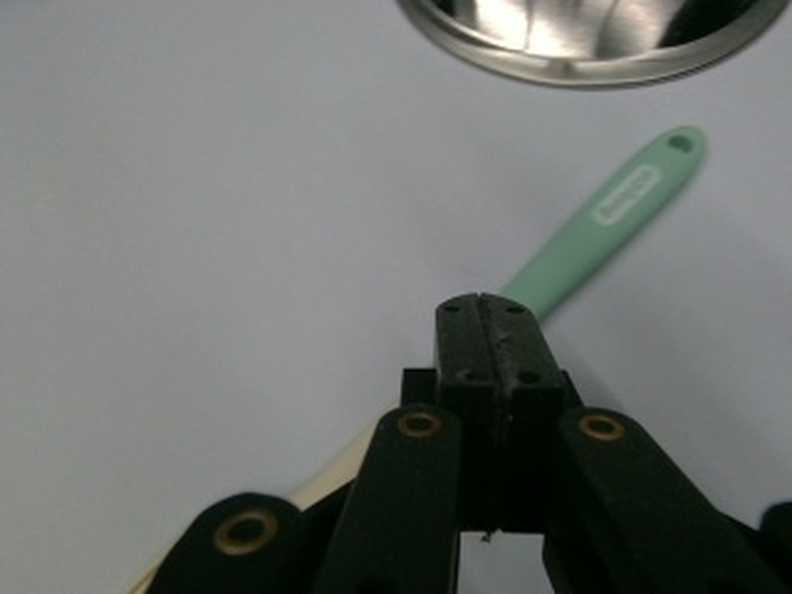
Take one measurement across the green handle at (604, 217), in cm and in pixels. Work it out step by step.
True size ≈ 1.5 cm
Edges: (588, 201), (626, 239)
Size in the image = √((626 − 588)² + (239 − 201)²) = 54 px
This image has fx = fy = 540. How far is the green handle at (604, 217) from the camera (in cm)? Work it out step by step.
Distance = focal length × true size ÷ size in the image = 540 × 1.5 ÷ 54 = 15.0 cm
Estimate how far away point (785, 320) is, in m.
0.135
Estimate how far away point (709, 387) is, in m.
0.130
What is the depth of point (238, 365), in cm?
14.6
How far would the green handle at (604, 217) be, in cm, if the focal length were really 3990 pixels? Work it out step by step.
Distance = focal length × true size ÷ size in the image = 3990 × 1.5 ÷ 54 = 110.8 cm
